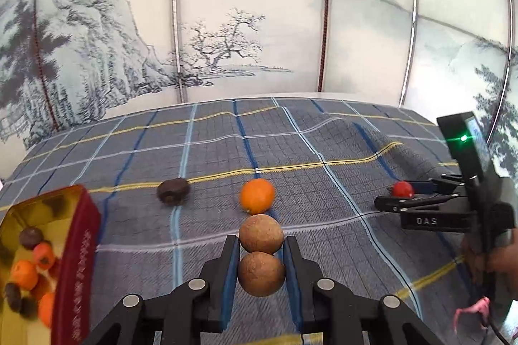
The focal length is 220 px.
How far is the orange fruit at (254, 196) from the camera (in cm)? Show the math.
Physical span ≈ 3.7 cm
Opposite edges: (239, 196), (274, 196)
Span in the image = 274 − 239 = 35 px
Depth = focal length × physical span ÷ span in the image = 220 × 3.7 ÷ 35 = 23.3 cm
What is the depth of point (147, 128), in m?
0.42
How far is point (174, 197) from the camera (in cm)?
24.1
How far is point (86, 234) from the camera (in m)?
0.17
